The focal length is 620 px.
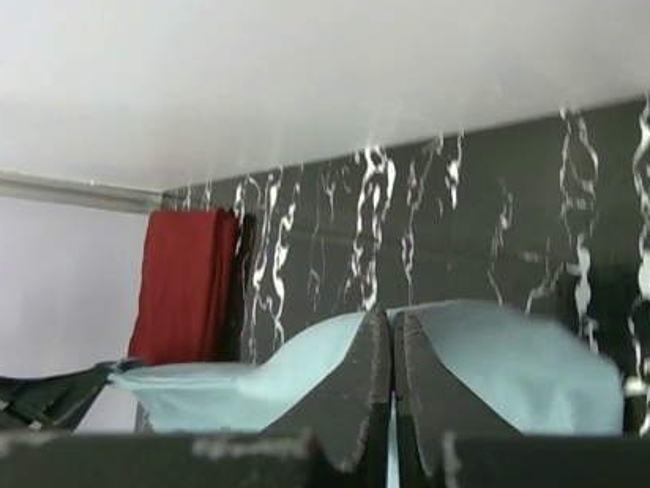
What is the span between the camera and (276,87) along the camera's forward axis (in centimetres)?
31.3

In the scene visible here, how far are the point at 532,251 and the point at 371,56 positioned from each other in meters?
0.128

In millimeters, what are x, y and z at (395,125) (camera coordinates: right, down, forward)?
(42, -70, 365)

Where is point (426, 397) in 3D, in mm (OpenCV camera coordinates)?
(15, 23, 90)

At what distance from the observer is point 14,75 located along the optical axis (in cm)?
34.0

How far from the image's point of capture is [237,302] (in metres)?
0.613

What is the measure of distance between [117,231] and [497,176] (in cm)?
67.2

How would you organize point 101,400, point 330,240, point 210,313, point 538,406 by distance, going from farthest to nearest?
point 101,400, point 210,313, point 330,240, point 538,406

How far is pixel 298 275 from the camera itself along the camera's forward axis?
51.3 cm

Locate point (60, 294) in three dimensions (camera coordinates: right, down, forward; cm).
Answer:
(-34.4, 6.6, 85.4)

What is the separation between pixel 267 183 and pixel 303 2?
1.248ft

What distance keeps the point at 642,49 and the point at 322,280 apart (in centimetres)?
30.8

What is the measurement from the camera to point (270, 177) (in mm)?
581

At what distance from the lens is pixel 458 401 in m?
0.089

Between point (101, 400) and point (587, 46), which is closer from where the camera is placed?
point (587, 46)

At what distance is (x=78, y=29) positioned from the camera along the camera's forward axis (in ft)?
0.854

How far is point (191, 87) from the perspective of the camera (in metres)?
0.331

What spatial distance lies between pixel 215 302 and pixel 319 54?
405mm

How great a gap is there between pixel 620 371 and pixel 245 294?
0.401m

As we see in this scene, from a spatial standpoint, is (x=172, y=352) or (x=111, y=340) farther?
(x=111, y=340)

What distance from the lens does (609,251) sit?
264 mm

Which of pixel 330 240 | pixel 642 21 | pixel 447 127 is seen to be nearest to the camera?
pixel 642 21

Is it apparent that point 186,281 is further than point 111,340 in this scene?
No
